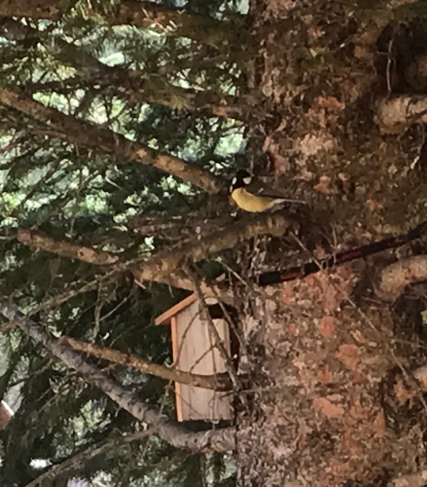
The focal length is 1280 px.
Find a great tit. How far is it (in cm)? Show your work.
Pixel: (254, 193)
Endpoints: (232, 184), (303, 202)
Apparent size = sqrt((303 - 232)^2 + (202 - 184)^2) = 73 px
Actual size ≈ 11.5 cm
Depth = focal length * actual size / apparent size = 1280 * 11.5 / 73 = 201.6 cm
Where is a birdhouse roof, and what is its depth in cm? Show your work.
Pixel: (175, 310)
Endpoints: (156, 324), (196, 295)
Apparent size = sqrt((196 - 156)^2 + (324 - 295)^2) = 49 px
Actual size ≈ 10.1 cm
Depth = focal length * actual size / apparent size = 1280 * 10.1 / 49 = 263.8 cm
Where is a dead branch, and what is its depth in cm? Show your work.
Pixel: (149, 366)
Endpoints: (59, 341), (230, 387)
Apparent size = sqrt((230 - 59)^2 + (387 - 341)^2) = 177 px
Actual size ≈ 30.0 cm
Depth = focal length * actual size / apparent size = 1280 * 30.0 / 177 = 216.9 cm
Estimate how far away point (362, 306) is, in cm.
203.8
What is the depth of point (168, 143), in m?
2.73
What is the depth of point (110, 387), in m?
2.48
